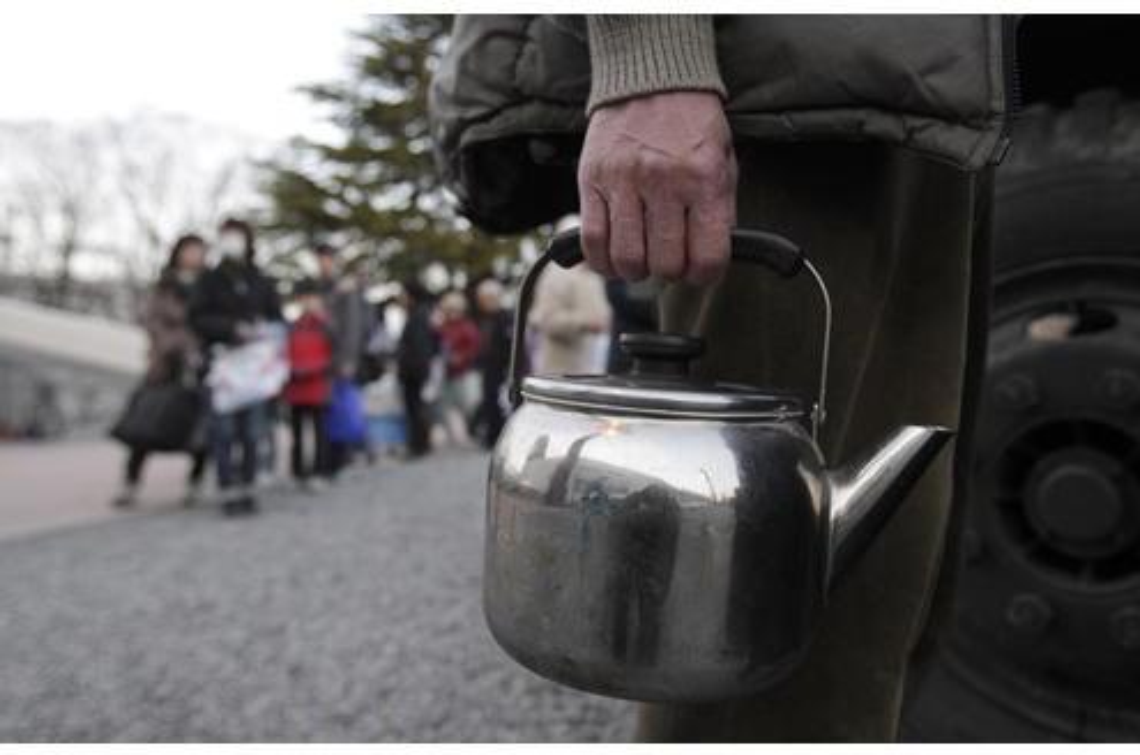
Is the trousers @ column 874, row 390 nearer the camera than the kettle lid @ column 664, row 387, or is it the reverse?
The kettle lid

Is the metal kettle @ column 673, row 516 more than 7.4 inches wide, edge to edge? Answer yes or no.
Yes

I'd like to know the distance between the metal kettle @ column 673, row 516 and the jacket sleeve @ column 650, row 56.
11.4 inches

